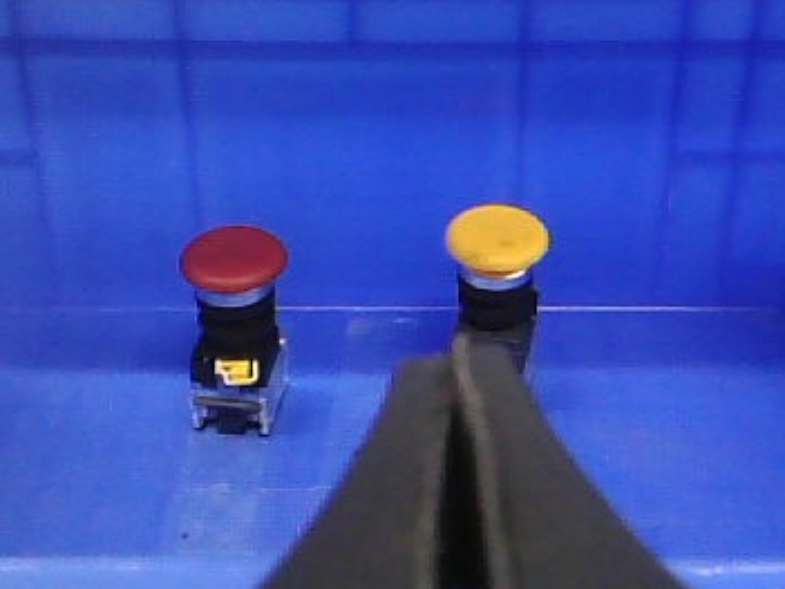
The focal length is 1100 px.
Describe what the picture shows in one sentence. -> Two mushroom-shaped push buttons, one red on the left and one yellow on the right, stand in a blue container with a dark gripper in the foreground.
What's the depth of the red button near (233, 260) in this frame (cm)? -> Around 40.3 cm.
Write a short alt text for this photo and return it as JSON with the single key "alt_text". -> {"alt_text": "A dark gripper in front of a red and a yellow mushroom-head push button in a blue bin"}
How wide is the red button near (233, 260), for grasping purposes (cm)? -> Around 3.8 cm.
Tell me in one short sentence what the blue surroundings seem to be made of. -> They seem to be made of plastic.
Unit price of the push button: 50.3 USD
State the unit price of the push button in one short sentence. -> The unit price of the push button is 50.3 USD.
